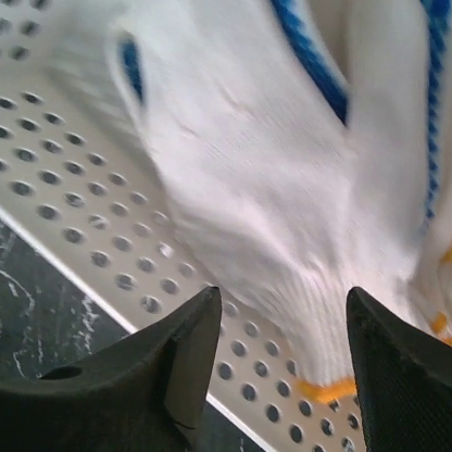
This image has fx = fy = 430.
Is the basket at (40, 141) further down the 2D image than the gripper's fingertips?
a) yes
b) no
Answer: b) no
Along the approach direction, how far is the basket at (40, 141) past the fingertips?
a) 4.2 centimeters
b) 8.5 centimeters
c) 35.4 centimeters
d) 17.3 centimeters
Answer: b) 8.5 centimeters
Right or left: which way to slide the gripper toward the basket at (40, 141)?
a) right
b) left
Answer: b) left
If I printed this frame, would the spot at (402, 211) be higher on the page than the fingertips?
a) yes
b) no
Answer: a) yes
